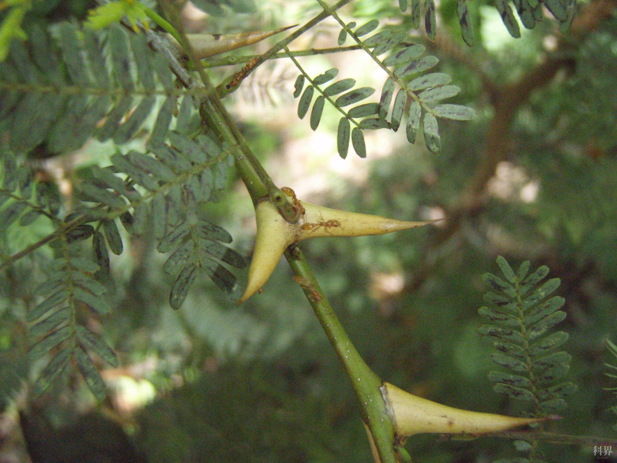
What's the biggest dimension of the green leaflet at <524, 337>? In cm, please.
2.5 centimetres
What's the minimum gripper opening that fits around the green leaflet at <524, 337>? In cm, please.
1.1 centimetres
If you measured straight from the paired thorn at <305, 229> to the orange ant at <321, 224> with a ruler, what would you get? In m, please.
0.002 metres
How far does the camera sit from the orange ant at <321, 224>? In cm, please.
7.6 centimetres
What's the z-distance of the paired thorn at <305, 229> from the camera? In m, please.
0.076 metres
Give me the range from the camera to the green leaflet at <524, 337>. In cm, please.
8.8 centimetres
